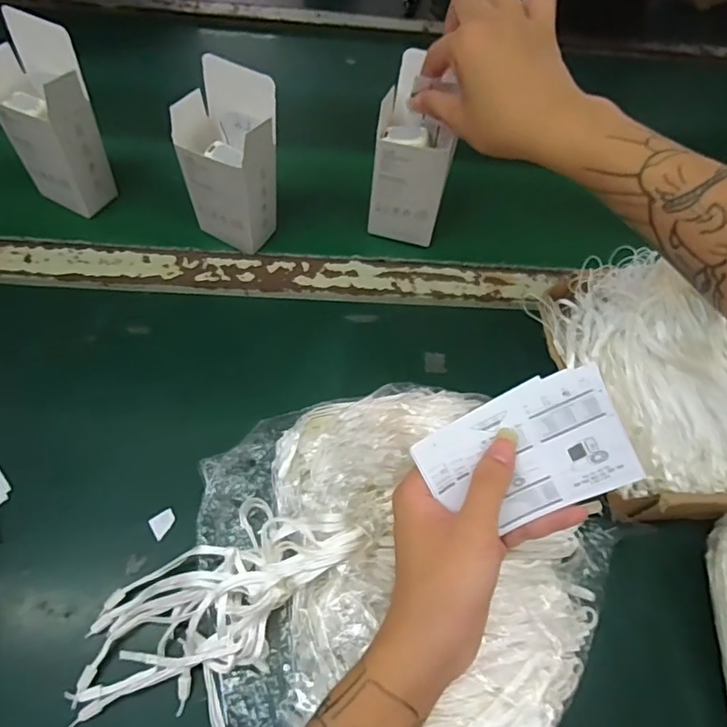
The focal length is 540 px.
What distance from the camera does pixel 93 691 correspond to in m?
0.320

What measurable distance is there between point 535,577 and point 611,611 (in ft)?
0.270

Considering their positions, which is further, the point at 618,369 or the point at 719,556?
the point at 618,369

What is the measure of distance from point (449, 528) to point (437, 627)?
0.048m

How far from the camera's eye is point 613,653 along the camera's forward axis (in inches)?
14.90

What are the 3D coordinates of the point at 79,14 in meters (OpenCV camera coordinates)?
(-0.349, -0.429, 0.667)

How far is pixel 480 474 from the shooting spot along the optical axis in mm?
309

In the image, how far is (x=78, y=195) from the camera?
491 millimetres

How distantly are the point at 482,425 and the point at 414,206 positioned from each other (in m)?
0.242

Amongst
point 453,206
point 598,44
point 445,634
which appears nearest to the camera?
point 445,634

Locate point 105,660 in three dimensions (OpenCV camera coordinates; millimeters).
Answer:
(-157, 181, 330)

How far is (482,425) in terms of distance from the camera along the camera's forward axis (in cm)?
32.8

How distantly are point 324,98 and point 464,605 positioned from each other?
0.651m

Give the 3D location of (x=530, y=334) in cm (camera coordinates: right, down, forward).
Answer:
(14.5, -2.5, 47.3)

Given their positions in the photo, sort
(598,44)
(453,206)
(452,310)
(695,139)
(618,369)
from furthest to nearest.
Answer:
1. (695,139)
2. (598,44)
3. (453,206)
4. (452,310)
5. (618,369)

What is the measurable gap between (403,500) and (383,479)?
0.159ft

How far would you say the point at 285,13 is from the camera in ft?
2.329

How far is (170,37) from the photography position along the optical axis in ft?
2.191

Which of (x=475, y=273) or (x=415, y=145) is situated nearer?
(x=415, y=145)

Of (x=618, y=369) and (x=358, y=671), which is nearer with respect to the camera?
(x=358, y=671)

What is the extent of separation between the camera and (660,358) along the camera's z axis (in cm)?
39.6

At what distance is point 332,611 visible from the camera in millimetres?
324

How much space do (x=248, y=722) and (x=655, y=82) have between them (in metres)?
0.982
